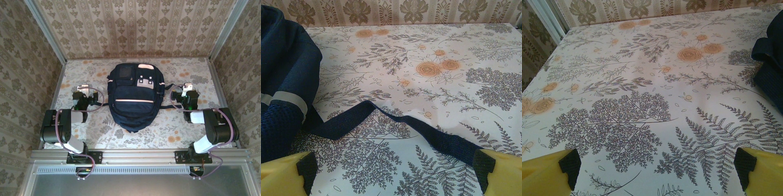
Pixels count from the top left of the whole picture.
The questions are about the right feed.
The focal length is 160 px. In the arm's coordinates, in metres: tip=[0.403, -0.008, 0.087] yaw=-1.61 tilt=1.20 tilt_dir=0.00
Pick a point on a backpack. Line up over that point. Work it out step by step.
Backpack: pixel (771, 69)
Where the gripper would land: (665, 187)
Error right in the image: about 0.133 m
Error up in the image: about 0.111 m
Image right, in the arm's axes = (cos(yaw), sin(yaw)) = (cos(-1.61), sin(-1.61)) = (-0.039, -0.999)
Image up, in the arm's axes = (-sin(yaw), cos(yaw)) = (0.999, -0.039)
Move = error right * image right + error up * image up = 0.133 * (-0.039, -0.999) + 0.111 * (0.999, -0.039) = (0.106, -0.137) m
Goal = tip + move = (0.403, -0.008) + (0.106, -0.137) = (0.509, -0.145) m
Distance to move = sqrt(0.106^2 + (-0.137)^2) = 0.173 m
Lined up already (within 0.02 m)? 0.173 >= 0.02, so no
